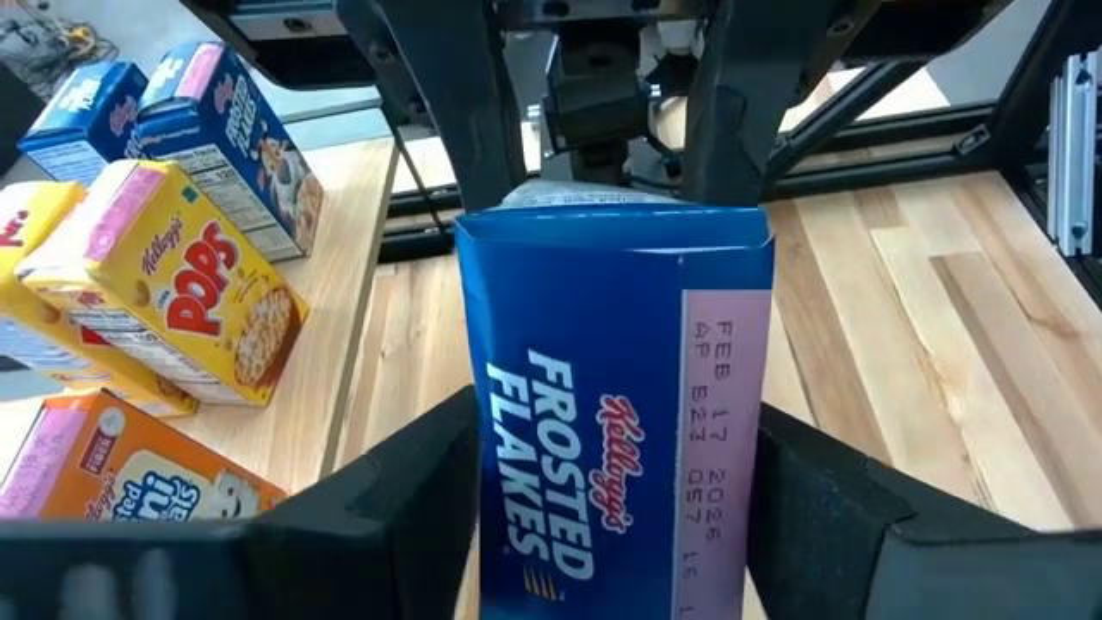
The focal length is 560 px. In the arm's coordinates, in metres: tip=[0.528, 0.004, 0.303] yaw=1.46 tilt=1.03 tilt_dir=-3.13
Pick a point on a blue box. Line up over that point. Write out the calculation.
Blue box: pixel (612, 414)
Spot straight below the gripper: (606, 412)
Gap right in the picture ≈ 0.004 m
Gap up in the picture ≈ -0.016 m
Picture right, in the arm's axes = (cos(yaw), sin(yaw)) = (cos(1.46), sin(1.46)) = (0.111, 0.994)
Picture up, in the arm's axes = (-sin(yaw), cos(yaw)) = (-0.994, 0.111)
Move = gap right * picture right + gap up * picture up = 0.004 * (0.111, 0.994) + (-0.016) * (-0.994, 0.111) = (0.016, 0.002) m
Goal = tip + move = (0.528, 0.004) + (0.016, 0.002) = (0.544, 0.006) m
Length of the move = sqrt(0.016^2 + 0.002^2) = 0.016 m
Lined up before moving (within 0.02 m)? 0.016 < 0.02, so yes
